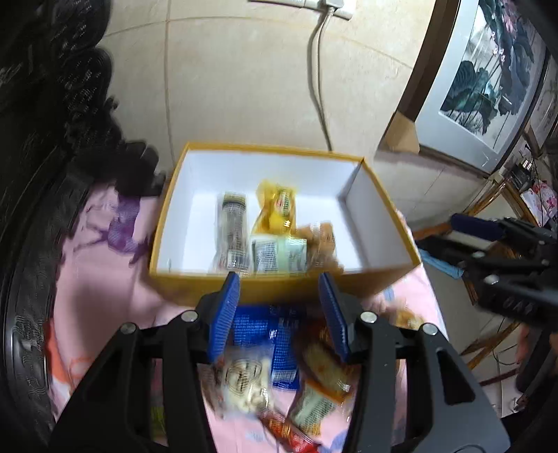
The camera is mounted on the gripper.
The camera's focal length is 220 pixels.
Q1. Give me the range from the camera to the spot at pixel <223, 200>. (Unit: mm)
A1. ~373 mm

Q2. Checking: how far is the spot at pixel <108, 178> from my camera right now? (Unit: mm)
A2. ~315 mm

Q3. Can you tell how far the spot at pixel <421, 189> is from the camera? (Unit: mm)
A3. ~616 mm

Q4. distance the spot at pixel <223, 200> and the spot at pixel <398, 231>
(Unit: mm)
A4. ~296 mm

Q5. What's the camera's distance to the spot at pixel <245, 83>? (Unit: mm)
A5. ~317 mm

